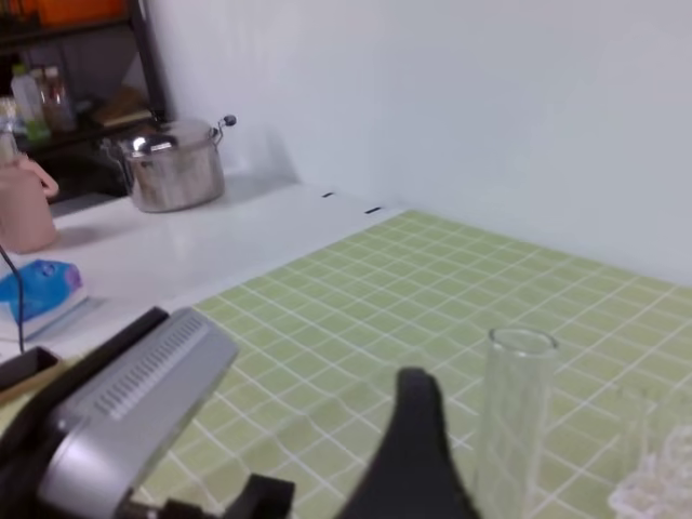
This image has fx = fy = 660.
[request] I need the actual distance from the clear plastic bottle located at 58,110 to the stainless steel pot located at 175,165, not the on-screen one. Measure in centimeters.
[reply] 75.4
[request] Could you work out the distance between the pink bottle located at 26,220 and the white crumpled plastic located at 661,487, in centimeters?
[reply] 113.2
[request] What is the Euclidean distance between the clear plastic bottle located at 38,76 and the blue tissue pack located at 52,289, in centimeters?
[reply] 115.7
